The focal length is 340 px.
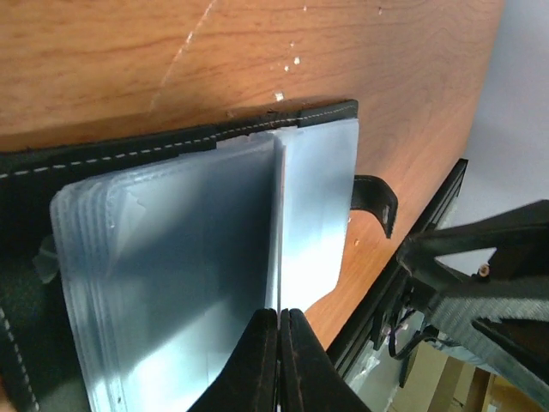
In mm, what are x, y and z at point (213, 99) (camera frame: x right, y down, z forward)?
(-17, -31, 95)

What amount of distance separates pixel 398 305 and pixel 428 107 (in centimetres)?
22.6

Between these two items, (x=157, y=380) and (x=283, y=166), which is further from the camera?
(x=283, y=166)

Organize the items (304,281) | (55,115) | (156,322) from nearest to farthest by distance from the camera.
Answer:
(55,115) → (156,322) → (304,281)

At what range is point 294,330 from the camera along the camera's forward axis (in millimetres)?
78

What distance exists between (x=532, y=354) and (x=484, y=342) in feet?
0.097

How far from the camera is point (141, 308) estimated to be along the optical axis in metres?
0.081

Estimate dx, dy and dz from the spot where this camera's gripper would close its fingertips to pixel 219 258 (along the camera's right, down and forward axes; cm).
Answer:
(-1.7, -2.0, 0.4)

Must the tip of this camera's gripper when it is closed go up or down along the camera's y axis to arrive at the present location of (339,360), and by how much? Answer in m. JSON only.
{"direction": "down", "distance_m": 0.099}

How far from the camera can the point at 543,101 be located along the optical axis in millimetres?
508

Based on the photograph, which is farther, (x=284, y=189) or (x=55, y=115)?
(x=284, y=189)

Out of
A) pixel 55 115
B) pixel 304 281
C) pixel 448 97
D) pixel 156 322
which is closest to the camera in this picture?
pixel 55 115

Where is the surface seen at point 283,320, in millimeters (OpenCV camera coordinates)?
(3, 29, 85)

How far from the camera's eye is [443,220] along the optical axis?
0.562m

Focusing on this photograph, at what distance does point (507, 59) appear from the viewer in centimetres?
50.8

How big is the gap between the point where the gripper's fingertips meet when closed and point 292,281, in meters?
0.054

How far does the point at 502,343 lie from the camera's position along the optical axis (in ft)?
0.422

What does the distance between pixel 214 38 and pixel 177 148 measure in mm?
32

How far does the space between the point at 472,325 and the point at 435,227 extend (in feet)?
1.326

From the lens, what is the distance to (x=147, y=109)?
0.080 metres

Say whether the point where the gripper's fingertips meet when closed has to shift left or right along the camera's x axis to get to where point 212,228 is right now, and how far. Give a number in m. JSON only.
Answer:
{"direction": "left", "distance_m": 0.018}

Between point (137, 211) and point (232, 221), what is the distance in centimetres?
3.2

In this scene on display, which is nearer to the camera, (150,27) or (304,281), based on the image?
(150,27)

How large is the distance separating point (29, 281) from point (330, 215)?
0.119 m

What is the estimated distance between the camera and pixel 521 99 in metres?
0.520

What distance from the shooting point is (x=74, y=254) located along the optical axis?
6.6 cm

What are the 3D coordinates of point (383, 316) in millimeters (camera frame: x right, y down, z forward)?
(118, 115, 352)
